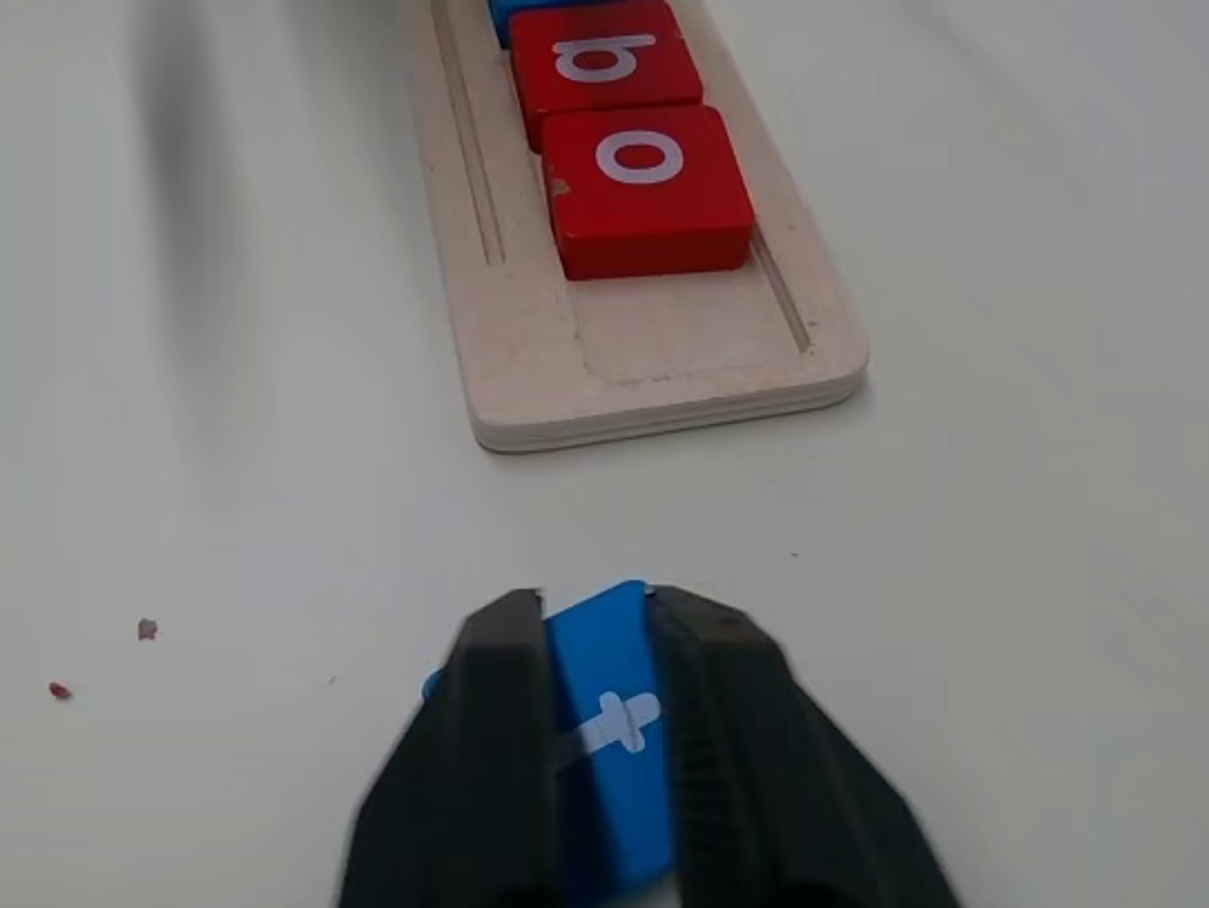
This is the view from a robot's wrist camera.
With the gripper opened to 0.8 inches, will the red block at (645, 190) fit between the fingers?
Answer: No
